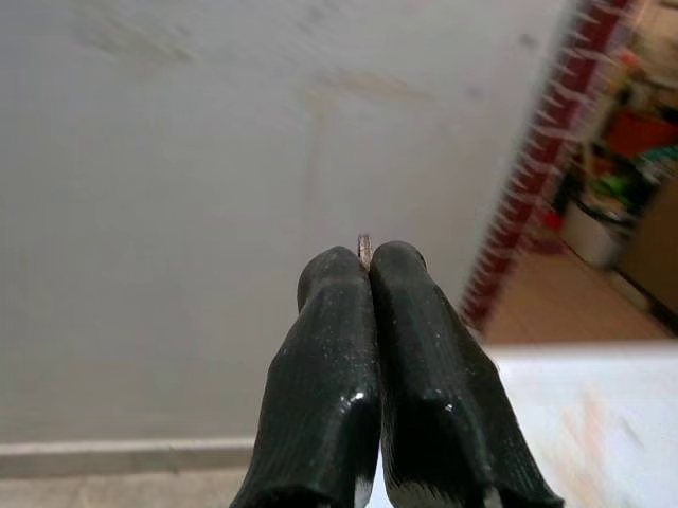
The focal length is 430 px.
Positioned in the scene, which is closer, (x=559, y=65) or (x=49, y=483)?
(x=559, y=65)

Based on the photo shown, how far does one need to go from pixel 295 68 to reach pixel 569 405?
1.536 ft

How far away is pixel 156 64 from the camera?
52.1 centimetres

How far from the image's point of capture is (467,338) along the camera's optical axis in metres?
0.068

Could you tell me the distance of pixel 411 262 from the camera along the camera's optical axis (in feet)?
0.287

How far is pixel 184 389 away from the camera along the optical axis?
0.806 meters

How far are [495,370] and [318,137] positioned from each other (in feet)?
1.807

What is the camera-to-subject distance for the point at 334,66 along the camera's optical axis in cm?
54.5

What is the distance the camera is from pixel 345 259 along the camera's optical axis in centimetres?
9.0

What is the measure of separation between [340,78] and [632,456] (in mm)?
485

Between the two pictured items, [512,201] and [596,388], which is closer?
[596,388]

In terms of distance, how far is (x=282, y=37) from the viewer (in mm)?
522

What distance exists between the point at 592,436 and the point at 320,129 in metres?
0.462

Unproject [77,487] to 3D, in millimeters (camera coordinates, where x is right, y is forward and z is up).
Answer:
(-519, 861, -477)

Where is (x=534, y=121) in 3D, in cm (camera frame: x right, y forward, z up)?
(27.6, 60.5, 18.0)

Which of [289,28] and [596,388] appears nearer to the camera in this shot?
[596,388]

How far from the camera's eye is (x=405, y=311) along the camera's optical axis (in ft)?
0.230
